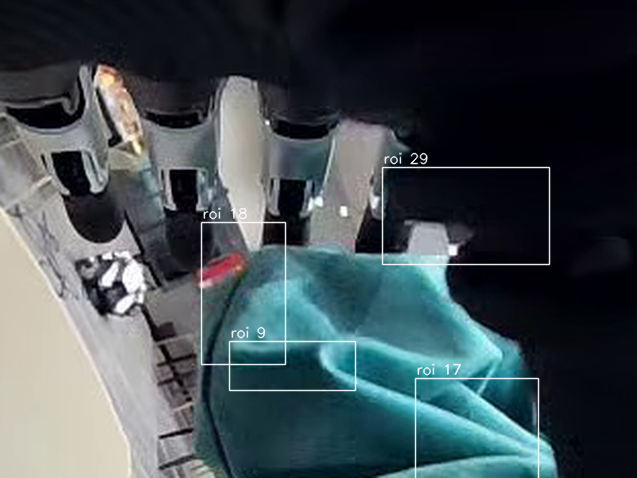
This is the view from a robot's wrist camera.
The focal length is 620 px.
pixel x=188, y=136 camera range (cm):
15.5
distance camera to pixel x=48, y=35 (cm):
9.0
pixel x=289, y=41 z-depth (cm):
7.3
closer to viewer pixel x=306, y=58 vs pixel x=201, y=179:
pixel x=306, y=58
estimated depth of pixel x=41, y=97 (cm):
12.4
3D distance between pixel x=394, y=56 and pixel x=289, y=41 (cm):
1.7
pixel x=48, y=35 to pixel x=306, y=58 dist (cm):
4.2
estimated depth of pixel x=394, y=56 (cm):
6.1
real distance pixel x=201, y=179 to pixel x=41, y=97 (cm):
4.7
